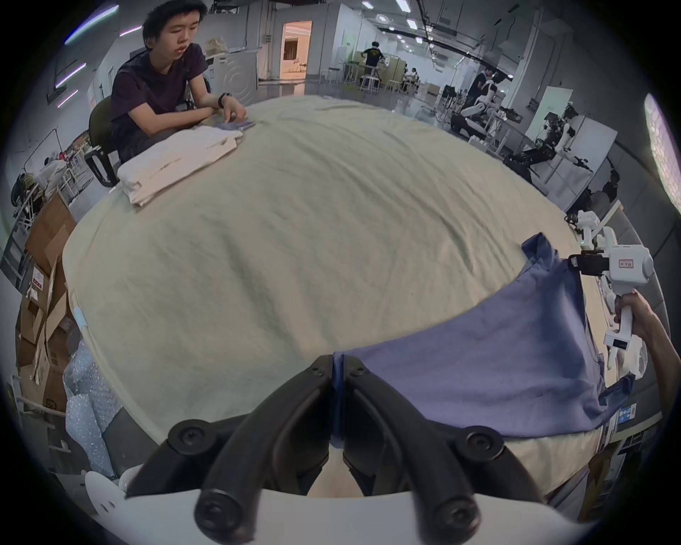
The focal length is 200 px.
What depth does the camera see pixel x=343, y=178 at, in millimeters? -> 302 mm.
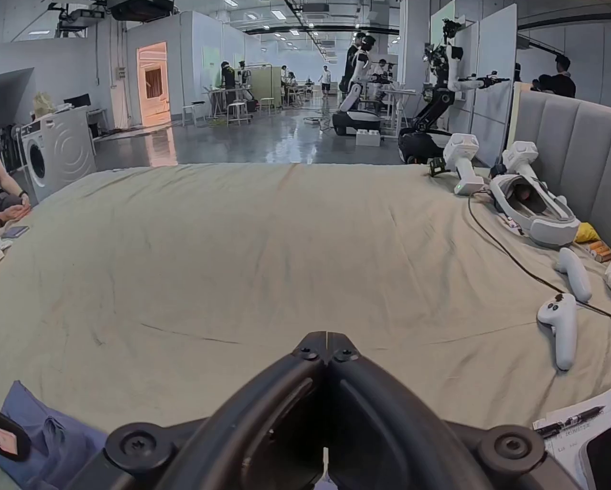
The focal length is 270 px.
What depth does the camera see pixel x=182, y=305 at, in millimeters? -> 381 mm.
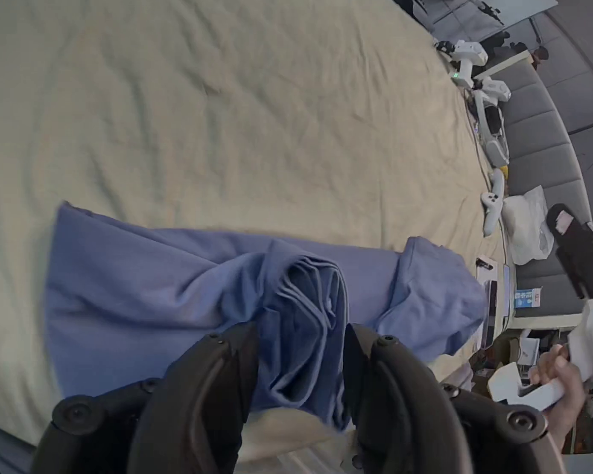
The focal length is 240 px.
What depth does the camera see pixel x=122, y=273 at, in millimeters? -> 119 mm.
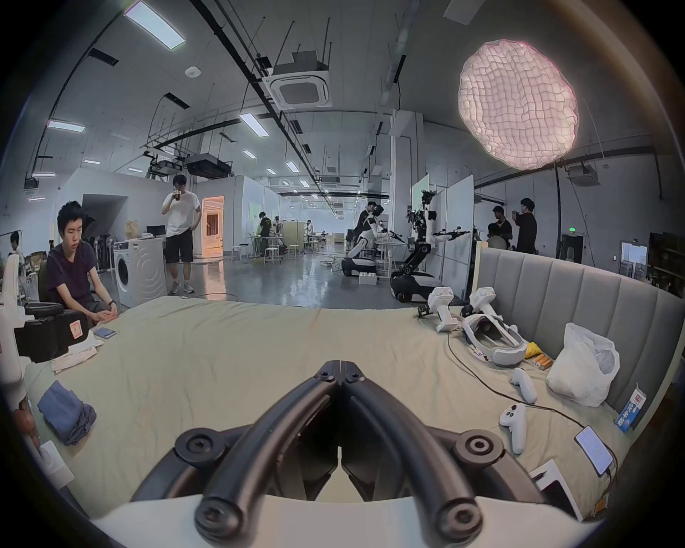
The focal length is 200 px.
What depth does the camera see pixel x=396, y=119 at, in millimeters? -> 3399 mm.
